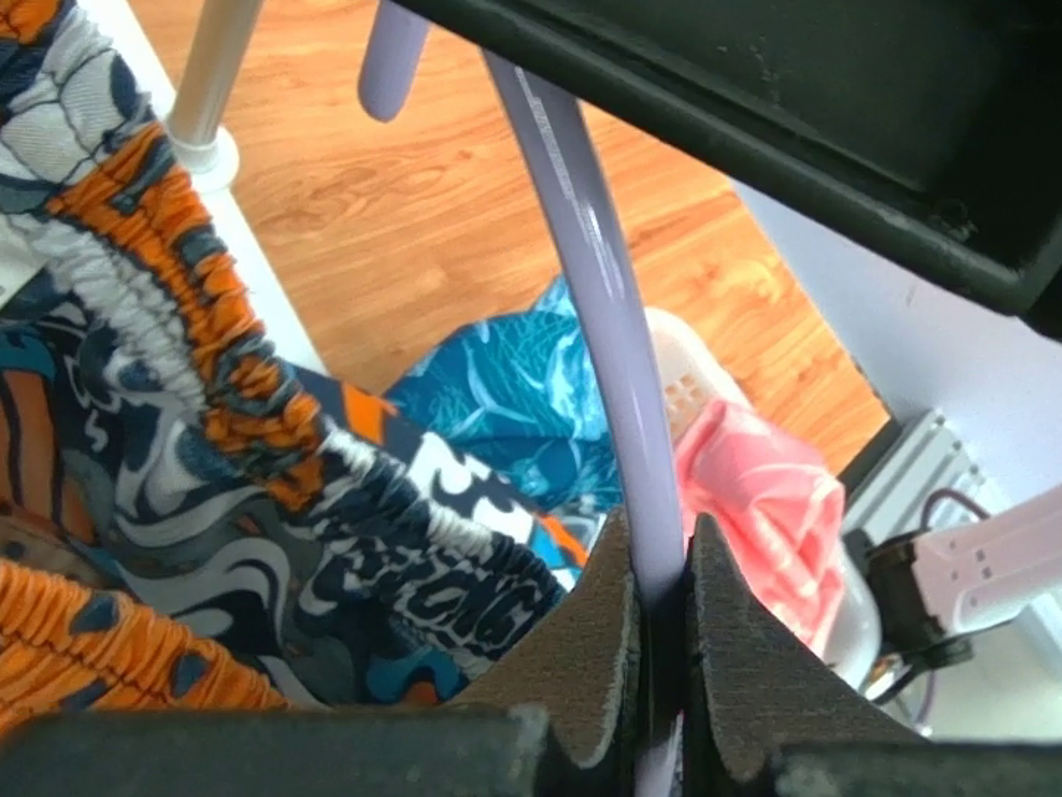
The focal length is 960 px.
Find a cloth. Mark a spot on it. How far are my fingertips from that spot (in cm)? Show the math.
Where the fingertips would meet: at (667, 528), depth ≈ 14.9 cm
Cloth: at (499, 387), depth ≈ 46.8 cm
Forward = object depth - fingertip depth = 46.8 - 14.9 = 31.9 cm
Right of the fingertips ≈ -8.4 cm
Down from the fingertips ≈ -2.8 cm
Distance = sqrt(forward^2 + right^2 + down^2) = sqrt(31.9^2 + (-8.4)^2 + (-2.8)^2) = 33.1 cm
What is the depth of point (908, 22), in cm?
7.8
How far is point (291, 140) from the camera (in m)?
0.60
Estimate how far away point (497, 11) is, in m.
0.07
